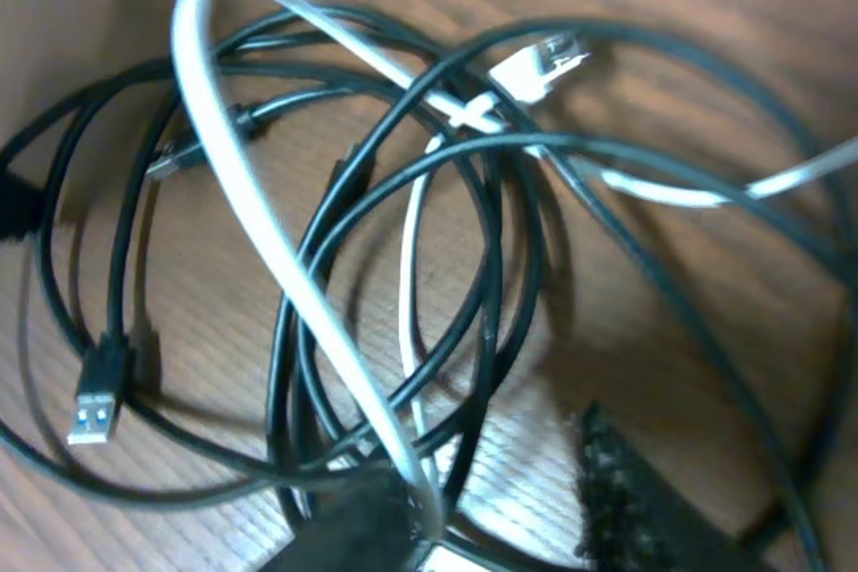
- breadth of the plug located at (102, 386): 0.016 metres
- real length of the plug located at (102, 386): 0.035 metres
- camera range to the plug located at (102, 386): 0.169 metres
